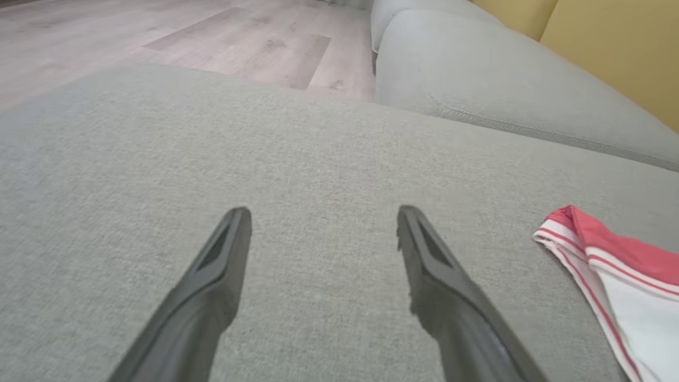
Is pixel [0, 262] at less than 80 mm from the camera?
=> no
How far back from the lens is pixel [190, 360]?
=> Somewhere near 63 mm.
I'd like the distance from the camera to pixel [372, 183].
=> Pixel [372, 183] sits about 285 mm away.
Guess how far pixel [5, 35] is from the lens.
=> Its depth is about 1345 mm.
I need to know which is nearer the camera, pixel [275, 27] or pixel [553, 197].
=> Pixel [553, 197], it seems.
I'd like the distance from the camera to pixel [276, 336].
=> Depth: 176 mm.
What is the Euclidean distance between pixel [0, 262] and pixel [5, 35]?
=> approx 1749 mm
